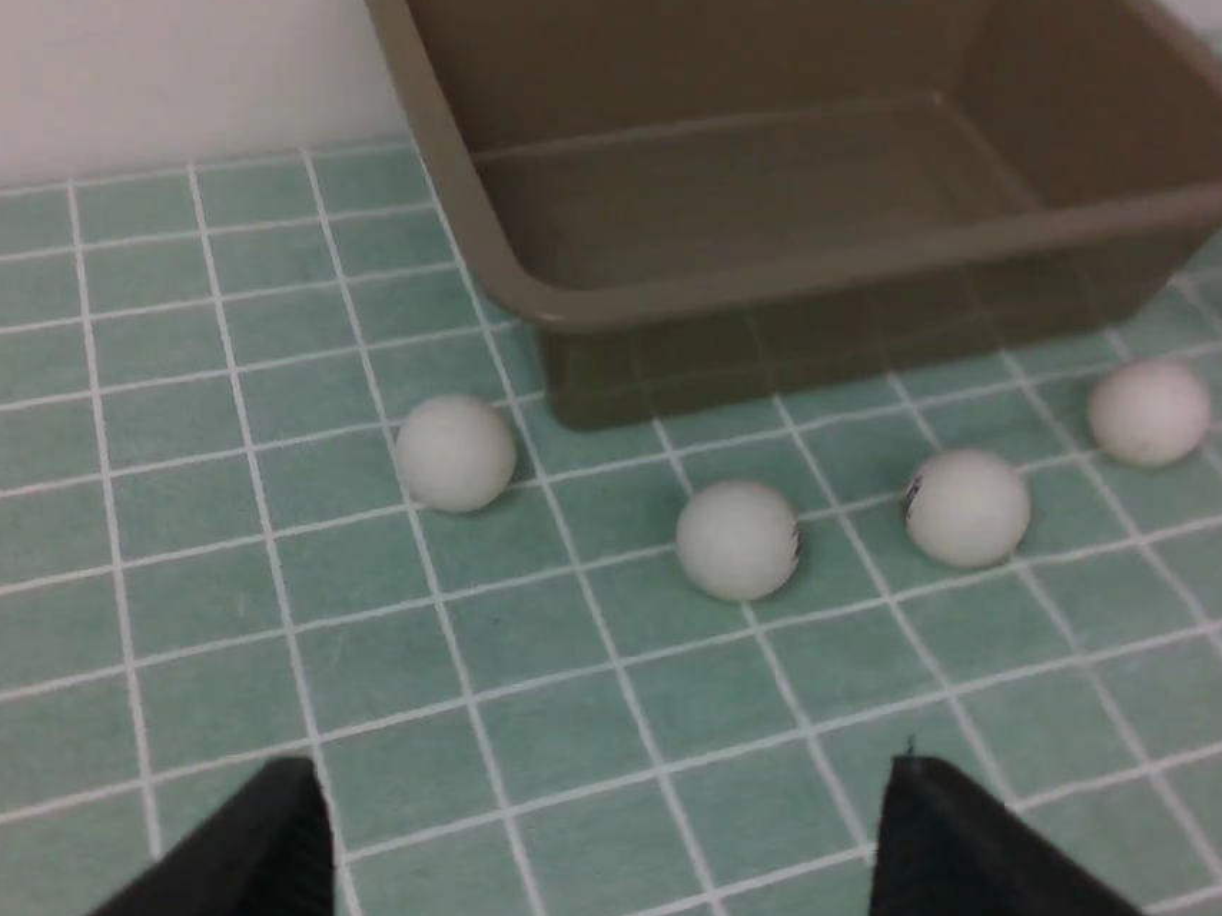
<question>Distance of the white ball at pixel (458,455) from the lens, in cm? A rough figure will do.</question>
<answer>About 42 cm.</answer>
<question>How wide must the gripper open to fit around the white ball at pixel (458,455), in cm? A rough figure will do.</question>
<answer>Probably around 4 cm.</answer>
